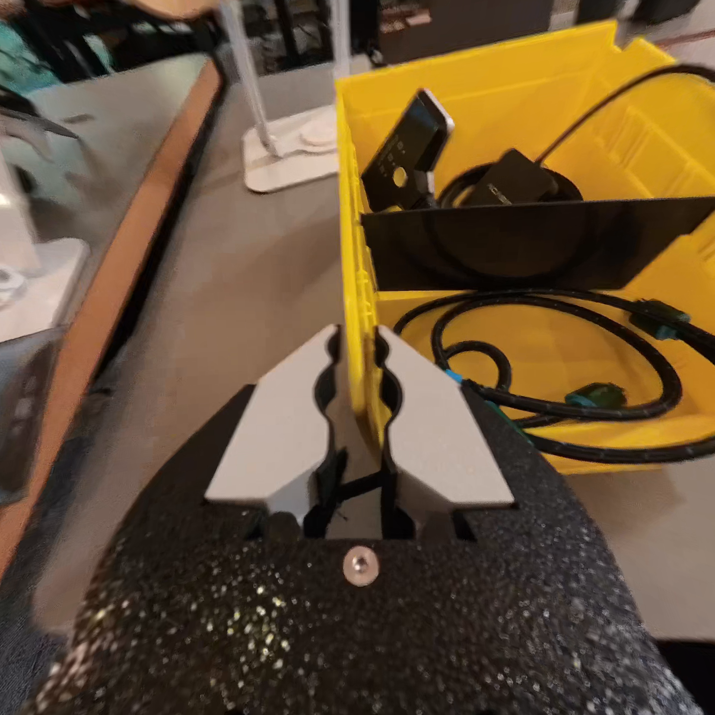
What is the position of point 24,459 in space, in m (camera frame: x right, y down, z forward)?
(-0.186, 0.057, 0.168)

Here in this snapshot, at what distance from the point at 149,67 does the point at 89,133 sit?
0.683 feet

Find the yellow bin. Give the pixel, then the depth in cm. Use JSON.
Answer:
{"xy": [503, 116], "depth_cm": 25.4}

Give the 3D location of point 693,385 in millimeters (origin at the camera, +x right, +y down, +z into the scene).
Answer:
(192, 16, 171)

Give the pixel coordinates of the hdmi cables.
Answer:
[561, 390]

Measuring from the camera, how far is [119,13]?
4.137ft

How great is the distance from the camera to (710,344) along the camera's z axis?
0.493 feet

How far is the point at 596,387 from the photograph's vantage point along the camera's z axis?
6.92 inches

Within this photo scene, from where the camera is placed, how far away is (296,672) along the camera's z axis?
39 mm

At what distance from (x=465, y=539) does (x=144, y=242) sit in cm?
38.1

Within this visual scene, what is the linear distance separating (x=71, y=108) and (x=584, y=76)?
68.9cm

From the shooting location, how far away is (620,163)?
210 millimetres

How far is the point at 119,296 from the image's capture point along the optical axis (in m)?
0.27

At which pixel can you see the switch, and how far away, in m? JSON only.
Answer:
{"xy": [406, 151], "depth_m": 0.228}

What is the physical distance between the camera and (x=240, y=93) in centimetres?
51.1

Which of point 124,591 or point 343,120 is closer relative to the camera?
point 124,591

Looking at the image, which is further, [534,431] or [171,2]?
[171,2]

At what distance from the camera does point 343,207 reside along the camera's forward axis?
157mm

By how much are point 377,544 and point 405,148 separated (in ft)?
0.86

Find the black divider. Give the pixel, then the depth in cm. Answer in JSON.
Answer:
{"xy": [542, 244], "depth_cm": 18.4}
